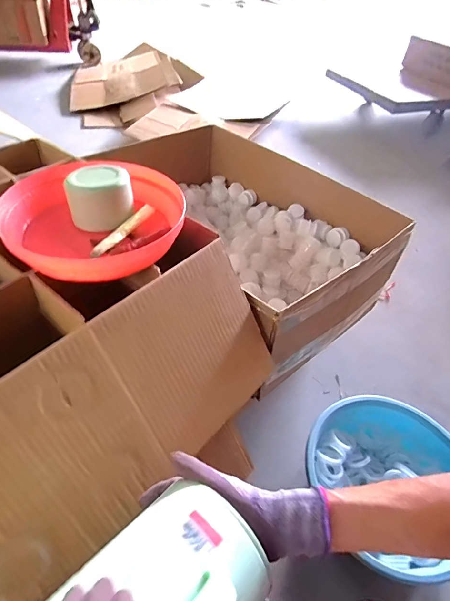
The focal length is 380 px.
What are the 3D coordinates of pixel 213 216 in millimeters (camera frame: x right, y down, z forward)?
(-31, -228, 1026)

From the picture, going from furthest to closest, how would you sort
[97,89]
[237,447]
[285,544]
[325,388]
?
[97,89]
[325,388]
[237,447]
[285,544]

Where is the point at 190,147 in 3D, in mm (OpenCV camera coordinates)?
(-95, -418, 1038)

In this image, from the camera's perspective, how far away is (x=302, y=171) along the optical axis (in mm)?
920

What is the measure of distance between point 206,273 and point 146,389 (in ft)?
0.547

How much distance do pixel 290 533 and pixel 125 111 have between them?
2432 millimetres

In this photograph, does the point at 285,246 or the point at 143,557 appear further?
the point at 285,246

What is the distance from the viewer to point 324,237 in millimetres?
897

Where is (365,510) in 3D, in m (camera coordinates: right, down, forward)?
(0.128, 0.191, 0.340)

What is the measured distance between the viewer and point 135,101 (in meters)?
2.360

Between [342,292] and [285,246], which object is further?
[285,246]

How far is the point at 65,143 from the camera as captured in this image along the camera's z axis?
200.2 cm

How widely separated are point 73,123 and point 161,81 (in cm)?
70.5

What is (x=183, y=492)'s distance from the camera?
1.083ft

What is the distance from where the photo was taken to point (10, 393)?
34.3cm

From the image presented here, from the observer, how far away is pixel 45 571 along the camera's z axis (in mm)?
364

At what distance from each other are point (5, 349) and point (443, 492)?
0.478 meters

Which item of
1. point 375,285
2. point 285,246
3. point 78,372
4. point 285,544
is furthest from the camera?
point 285,246

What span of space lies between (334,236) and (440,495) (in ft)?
2.056

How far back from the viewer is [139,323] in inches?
17.04

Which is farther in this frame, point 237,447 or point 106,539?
point 237,447

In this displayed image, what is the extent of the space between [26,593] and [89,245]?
1.223 ft

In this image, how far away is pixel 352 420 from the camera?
91.3 centimetres
